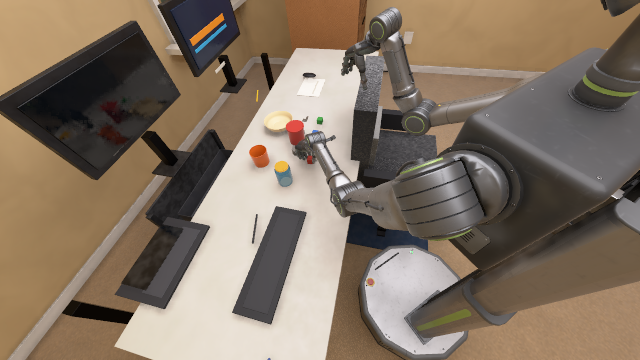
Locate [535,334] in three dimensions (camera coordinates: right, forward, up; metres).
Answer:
(1.258, 1.361, -0.902)

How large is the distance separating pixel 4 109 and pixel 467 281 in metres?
1.479

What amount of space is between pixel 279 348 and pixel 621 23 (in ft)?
13.286

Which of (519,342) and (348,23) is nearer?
(519,342)

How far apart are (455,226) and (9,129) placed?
2.097 m

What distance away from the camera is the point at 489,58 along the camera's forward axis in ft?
9.167

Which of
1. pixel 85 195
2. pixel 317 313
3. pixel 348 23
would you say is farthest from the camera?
pixel 348 23

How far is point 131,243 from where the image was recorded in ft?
6.124

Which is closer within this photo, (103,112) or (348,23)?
(103,112)

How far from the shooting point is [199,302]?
873 millimetres

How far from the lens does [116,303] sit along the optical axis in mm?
1604

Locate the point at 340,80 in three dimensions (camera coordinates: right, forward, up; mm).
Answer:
(151, 1715, 732)

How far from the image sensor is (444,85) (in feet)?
9.467

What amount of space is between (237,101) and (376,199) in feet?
9.658

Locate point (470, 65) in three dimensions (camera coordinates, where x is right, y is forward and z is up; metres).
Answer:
(1.872, 2.901, 1.424)

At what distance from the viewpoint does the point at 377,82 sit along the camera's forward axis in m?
1.104

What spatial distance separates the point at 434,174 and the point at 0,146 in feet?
6.753

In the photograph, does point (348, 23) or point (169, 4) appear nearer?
point (169, 4)

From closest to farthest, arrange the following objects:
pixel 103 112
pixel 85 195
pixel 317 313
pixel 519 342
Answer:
pixel 317 313, pixel 103 112, pixel 519 342, pixel 85 195

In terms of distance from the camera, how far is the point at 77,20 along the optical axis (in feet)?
4.781

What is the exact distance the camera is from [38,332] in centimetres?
148.2

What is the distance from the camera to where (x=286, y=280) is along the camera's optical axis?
90.1 cm

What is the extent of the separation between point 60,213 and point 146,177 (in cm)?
62.6
